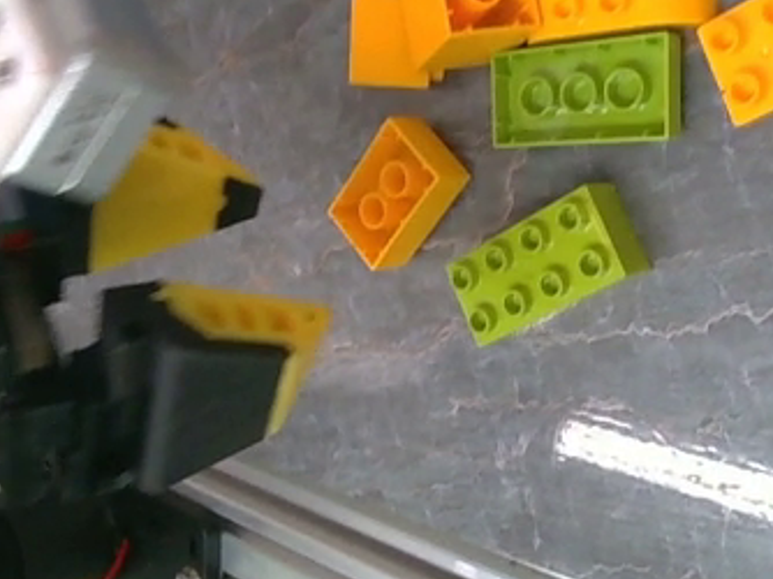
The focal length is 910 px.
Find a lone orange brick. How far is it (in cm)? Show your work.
Pixel: (399, 193)
Endpoints: (355, 248), (438, 137)
Span in pixels = √((438 − 355)² + (248 − 137)²) = 139 px
Actual span ≈ 5.3 cm
Distance = focal length × actual span / span in pixels = 910 × 5.3 / 139 = 34.7 cm
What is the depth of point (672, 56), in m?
0.267
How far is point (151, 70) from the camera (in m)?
0.200
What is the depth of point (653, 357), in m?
0.296
